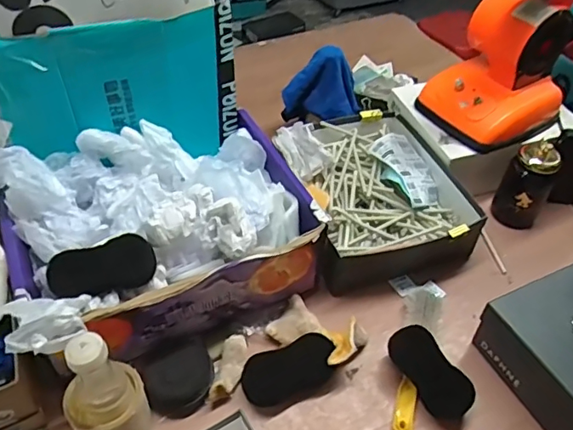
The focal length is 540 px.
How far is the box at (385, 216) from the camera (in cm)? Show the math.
Opposite edges: (389, 112), (389, 280)
Real size ~ 28.6 cm
Size in pixels = 280 - 112 = 168 px
Distance from the camera = focal length * real size / size in pixels = 540 * 28.6 / 168 = 91.9 cm
